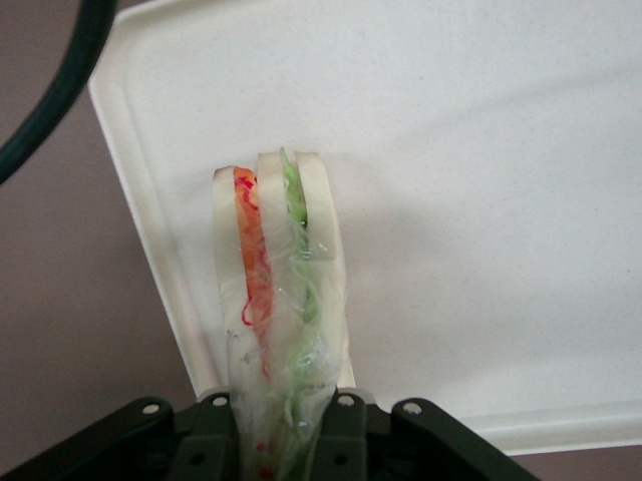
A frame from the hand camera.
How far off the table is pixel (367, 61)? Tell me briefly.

Measured up from the table, pixel (367, 61) is at 0 mm.

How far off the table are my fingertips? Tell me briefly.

The tool tip's height over the table is 60 mm.

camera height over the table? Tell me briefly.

The camera is 201 mm above the table.

